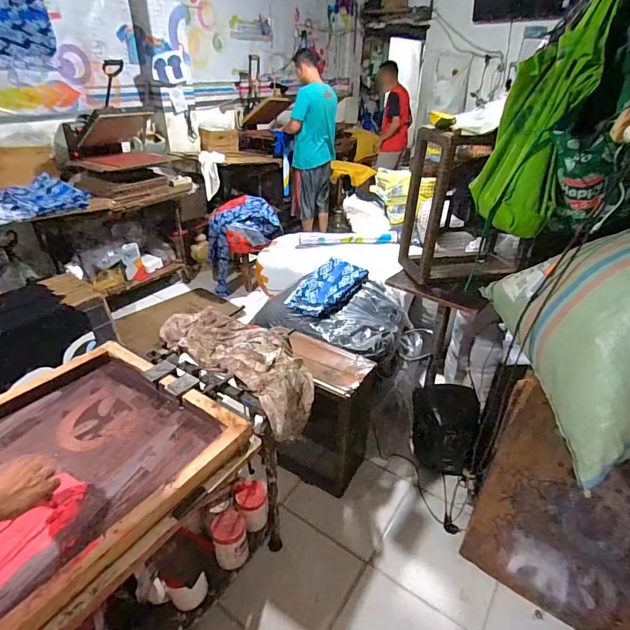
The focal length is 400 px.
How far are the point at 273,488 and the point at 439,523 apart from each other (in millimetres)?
749

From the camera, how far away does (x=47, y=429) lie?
39.44 inches

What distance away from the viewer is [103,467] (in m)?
0.91

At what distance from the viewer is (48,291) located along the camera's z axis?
193.8cm

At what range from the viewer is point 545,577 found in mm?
1309

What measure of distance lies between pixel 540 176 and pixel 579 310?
0.36 m

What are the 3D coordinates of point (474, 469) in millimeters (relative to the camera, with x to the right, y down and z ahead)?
(660, 639, 1673)

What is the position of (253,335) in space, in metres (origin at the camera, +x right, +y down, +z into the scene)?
(-0.191, 0.063, 1.251)

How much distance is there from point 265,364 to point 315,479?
790mm

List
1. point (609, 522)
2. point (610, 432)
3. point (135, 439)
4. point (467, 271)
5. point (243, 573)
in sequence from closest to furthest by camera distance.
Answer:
point (610, 432) → point (135, 439) → point (609, 522) → point (243, 573) → point (467, 271)

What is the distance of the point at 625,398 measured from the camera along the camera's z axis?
2.665 ft

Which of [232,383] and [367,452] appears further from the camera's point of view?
[367,452]

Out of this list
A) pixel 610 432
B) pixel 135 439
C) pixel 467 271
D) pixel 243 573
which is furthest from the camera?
pixel 467 271

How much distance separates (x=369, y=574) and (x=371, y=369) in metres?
0.73

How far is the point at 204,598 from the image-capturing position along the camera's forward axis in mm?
1194

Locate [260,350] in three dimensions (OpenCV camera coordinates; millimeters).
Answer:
(-163, 108, 1212)

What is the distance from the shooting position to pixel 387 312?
6.201 ft

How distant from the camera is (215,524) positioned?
4.175ft

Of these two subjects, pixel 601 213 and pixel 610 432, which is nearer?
pixel 610 432

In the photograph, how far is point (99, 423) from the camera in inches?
40.31

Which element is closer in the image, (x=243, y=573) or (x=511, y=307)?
(x=511, y=307)

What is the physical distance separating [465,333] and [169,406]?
1.53 m

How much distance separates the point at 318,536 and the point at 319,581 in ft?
0.50
